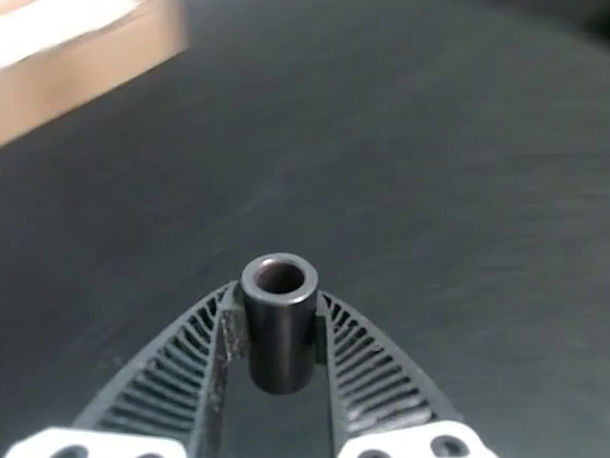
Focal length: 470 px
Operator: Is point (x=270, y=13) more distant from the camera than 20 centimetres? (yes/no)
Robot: Yes
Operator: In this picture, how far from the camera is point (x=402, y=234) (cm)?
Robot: 29 centimetres
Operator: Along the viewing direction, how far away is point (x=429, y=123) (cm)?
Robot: 35 centimetres
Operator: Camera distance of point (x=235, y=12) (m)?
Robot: 0.47 metres
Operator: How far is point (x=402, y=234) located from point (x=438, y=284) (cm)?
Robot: 4 centimetres
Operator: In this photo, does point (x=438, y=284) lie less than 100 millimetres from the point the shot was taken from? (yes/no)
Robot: No
